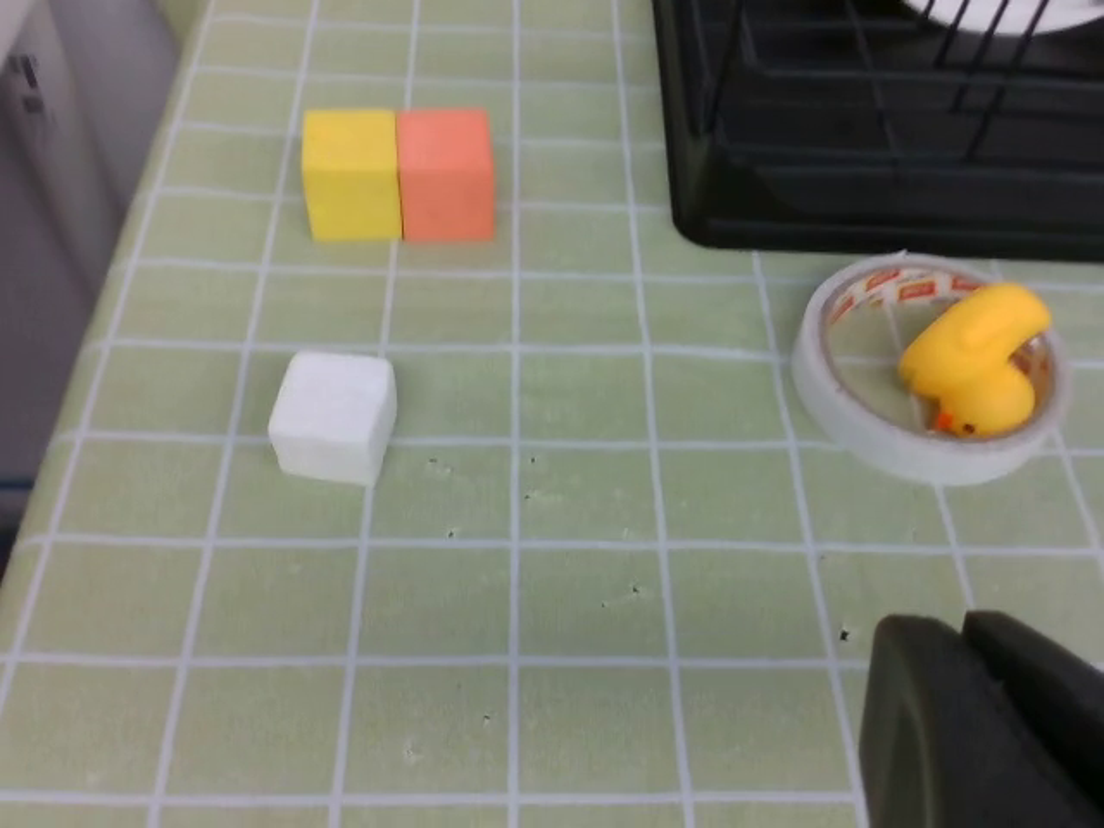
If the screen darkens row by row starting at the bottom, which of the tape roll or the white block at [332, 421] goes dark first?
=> The white block
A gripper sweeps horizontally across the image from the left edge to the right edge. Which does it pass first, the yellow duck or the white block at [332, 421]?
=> The white block
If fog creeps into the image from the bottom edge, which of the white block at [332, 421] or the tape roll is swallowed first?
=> The white block
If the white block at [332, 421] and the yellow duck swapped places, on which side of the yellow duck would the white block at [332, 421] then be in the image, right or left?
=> Right
